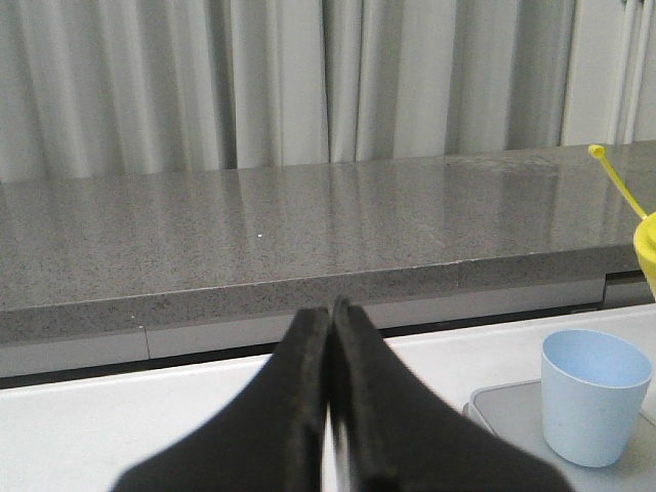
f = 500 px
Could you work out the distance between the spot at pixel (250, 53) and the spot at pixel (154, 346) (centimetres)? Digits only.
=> 72.4
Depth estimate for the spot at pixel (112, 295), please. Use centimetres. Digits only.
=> 54.6
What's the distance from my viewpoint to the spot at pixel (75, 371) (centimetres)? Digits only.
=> 56.9
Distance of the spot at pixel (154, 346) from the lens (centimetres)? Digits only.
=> 57.3
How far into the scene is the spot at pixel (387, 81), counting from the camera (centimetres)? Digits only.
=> 118.5
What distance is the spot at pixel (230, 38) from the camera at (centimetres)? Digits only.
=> 107.0
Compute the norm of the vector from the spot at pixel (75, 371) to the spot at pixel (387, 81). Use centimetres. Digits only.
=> 89.9
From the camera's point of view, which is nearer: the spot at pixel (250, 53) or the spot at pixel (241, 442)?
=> spot at pixel (241, 442)
